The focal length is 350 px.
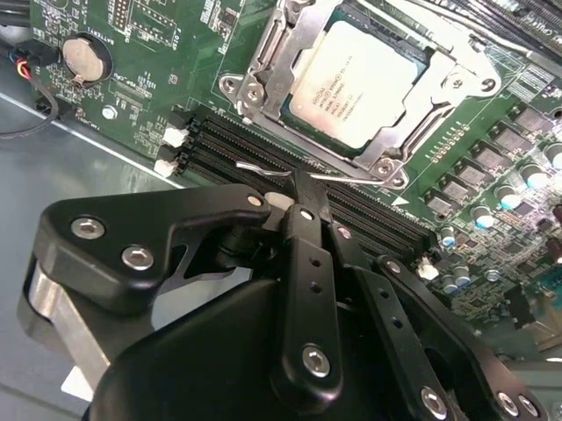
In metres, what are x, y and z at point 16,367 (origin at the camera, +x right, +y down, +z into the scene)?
(-0.086, 0.052, 0.112)

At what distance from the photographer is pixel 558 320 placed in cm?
18.7

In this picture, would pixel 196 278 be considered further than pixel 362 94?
No

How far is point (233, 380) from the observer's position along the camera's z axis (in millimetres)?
62

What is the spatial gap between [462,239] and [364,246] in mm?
52

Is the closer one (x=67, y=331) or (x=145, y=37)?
(x=67, y=331)

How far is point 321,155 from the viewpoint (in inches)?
6.85

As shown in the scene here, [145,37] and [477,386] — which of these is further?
[145,37]

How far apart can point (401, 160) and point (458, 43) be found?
0.172ft

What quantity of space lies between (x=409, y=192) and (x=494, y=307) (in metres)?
0.10

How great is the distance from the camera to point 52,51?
168 mm

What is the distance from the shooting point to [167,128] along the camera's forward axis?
0.537 feet

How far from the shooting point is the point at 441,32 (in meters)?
0.13

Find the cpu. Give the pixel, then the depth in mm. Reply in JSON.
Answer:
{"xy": [360, 83], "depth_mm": 142}

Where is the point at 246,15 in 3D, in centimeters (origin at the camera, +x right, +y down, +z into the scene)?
(-1.4, -8.0, 14.3)

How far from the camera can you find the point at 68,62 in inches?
6.51

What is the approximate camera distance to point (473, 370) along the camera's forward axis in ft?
0.29
